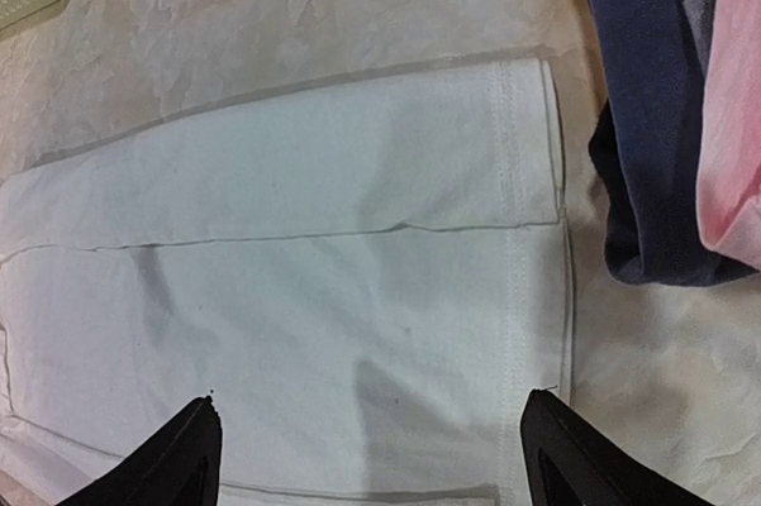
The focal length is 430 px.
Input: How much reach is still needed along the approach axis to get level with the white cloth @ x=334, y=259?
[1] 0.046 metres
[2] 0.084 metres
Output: 2
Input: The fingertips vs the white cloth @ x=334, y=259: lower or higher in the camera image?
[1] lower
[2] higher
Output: 1
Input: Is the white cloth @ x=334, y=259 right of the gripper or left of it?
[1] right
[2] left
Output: 2
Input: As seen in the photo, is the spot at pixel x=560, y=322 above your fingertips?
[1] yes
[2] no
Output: 1
